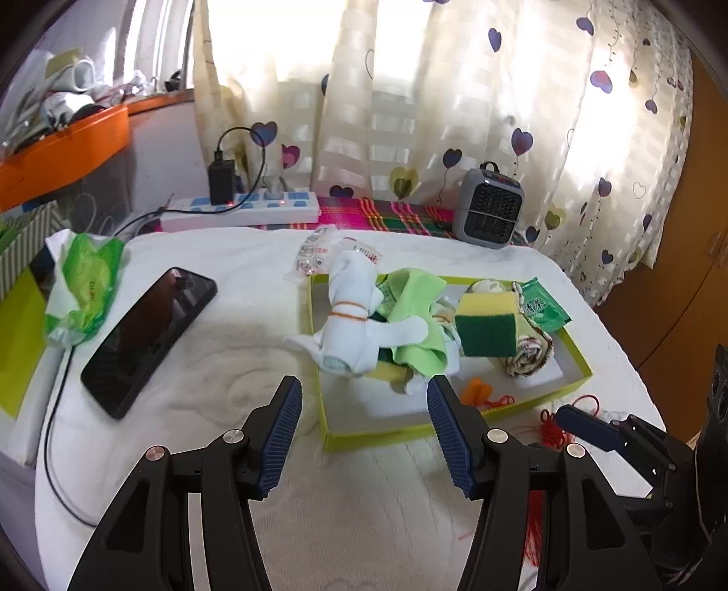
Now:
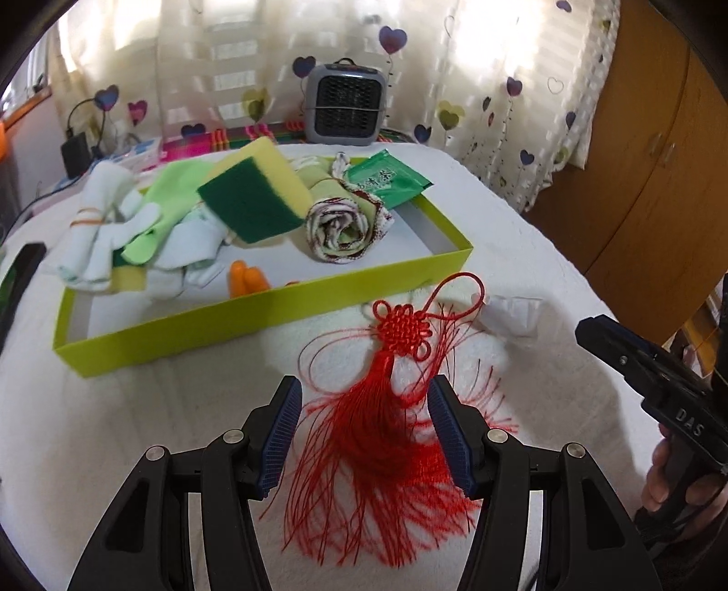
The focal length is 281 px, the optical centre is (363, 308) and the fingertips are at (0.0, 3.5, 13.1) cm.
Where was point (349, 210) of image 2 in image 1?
[538, 347]
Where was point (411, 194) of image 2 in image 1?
[557, 326]
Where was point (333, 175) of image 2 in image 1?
[519, 309]
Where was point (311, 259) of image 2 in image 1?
[502, 373]
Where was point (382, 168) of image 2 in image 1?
[536, 297]
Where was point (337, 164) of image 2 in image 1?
[517, 297]
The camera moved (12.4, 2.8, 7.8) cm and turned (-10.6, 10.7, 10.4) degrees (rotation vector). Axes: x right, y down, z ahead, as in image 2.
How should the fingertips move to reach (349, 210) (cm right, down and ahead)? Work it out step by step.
In image 1: (538, 347)
Lens distortion: too large to triangulate
Depth by eye ~ 16.5 cm
Right of the camera ~ -0.8 cm
Down from the camera ~ -6.1 cm
Offset = (right, down, depth) - fingertips = (-0.8, -6.1, 16.5) - (0.0, 3.5, 13.1) = (-0.8, -9.6, 3.4) cm
Between the fingers? no
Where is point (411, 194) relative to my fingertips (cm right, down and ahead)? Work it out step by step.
In image 1: (557, 326)
Lens distortion: too large to triangulate
Depth by eye ~ 22.0 cm
Right of the camera ~ 4.0 cm
Down from the camera ~ -9.6 cm
Offset = (right, down, depth) - fingertips = (4.0, -9.6, 22.0) - (0.0, 3.5, 13.1) = (4.0, -13.1, 8.9) cm
Between the fingers? no
